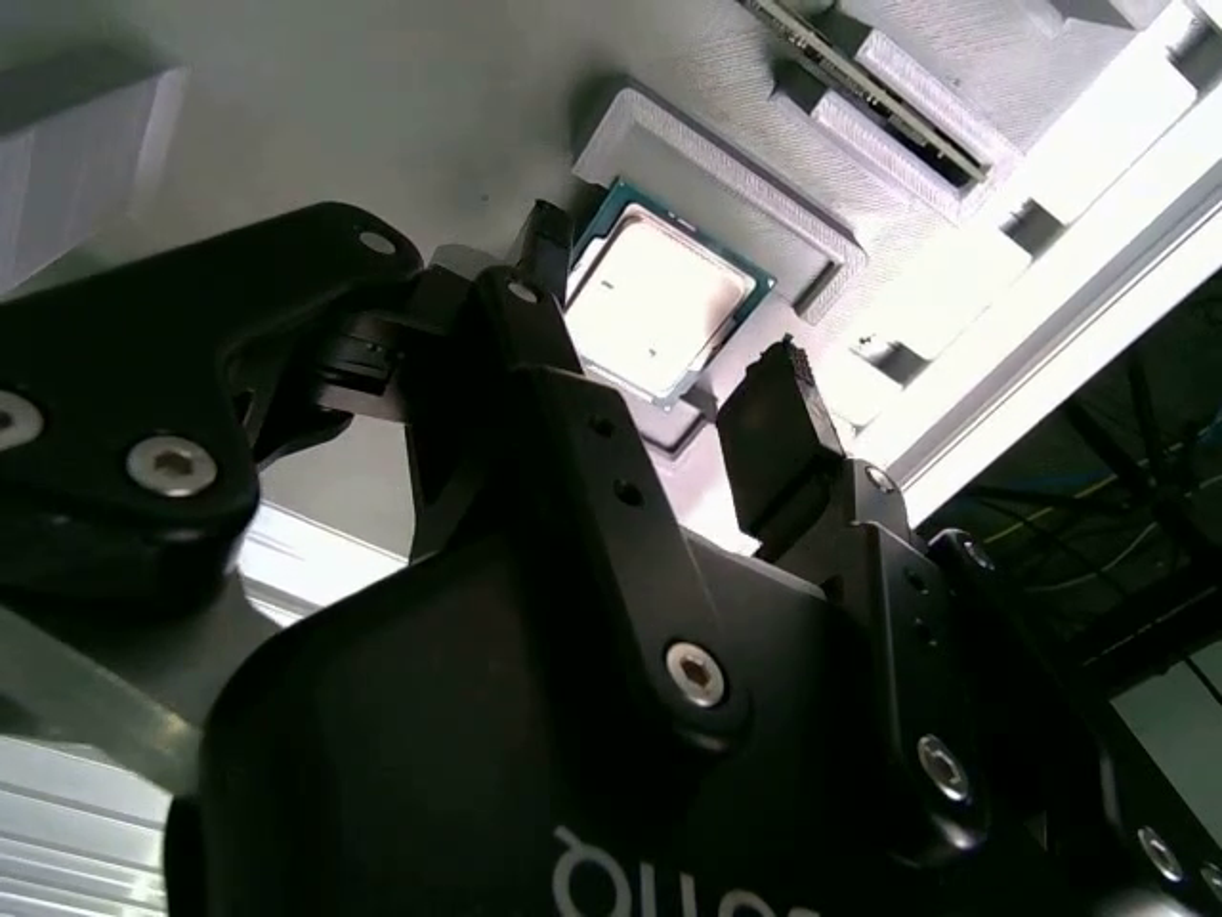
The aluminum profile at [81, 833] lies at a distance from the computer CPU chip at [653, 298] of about 33.4 centimeters.
